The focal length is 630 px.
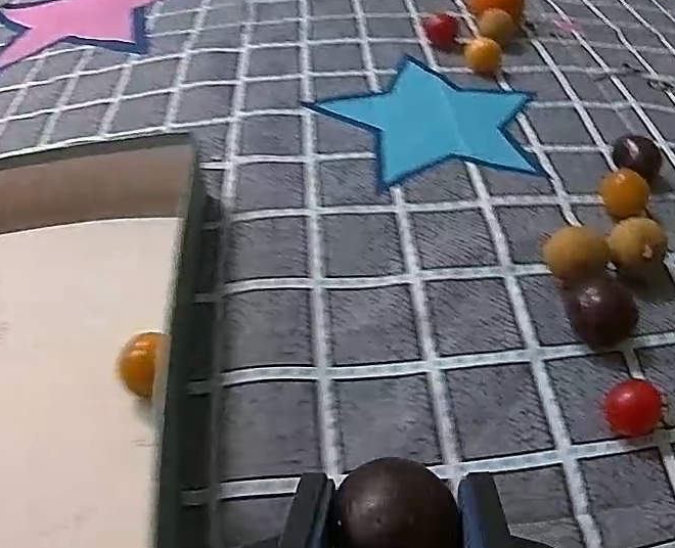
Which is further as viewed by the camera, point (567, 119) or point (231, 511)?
point (567, 119)

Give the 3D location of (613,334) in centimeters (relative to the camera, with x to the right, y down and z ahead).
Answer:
(10.1, 2.1, 21.7)

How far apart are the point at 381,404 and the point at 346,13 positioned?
1.045 feet

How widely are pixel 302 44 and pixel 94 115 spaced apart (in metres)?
0.140

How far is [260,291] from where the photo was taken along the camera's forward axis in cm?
24.6

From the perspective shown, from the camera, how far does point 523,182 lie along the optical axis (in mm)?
292

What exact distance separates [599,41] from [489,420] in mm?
328

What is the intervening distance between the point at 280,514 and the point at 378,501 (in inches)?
3.57

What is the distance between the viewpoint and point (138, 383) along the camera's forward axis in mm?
204

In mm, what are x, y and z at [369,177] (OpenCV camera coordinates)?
(15, -46, 297)

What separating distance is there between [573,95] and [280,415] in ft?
0.870

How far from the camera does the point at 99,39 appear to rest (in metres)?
0.425

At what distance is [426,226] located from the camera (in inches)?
10.69

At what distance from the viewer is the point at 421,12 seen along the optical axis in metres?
0.430

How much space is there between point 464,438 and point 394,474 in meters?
0.101

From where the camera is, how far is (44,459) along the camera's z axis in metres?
0.195

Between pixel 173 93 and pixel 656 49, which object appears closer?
pixel 173 93

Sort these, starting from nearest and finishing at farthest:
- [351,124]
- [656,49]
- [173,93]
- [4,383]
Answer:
[4,383] → [351,124] → [173,93] → [656,49]

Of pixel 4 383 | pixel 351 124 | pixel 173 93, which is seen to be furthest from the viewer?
pixel 173 93

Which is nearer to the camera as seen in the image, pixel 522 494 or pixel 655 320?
pixel 522 494

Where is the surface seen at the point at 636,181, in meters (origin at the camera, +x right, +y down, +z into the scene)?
(0.136, -0.045, 0.265)

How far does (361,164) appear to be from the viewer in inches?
11.96

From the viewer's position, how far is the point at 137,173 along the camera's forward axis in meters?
0.275
